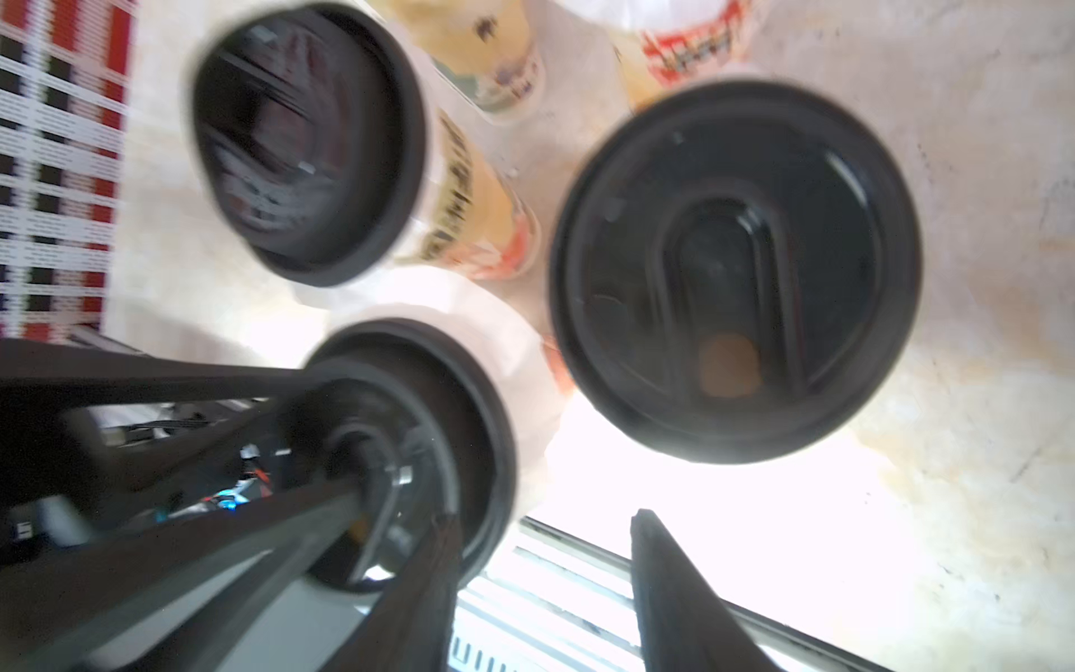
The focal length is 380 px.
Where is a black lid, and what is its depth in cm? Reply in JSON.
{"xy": [308, 99], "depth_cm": 12.0}
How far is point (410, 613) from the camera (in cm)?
6.6
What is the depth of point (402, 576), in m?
0.07
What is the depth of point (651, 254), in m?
0.09
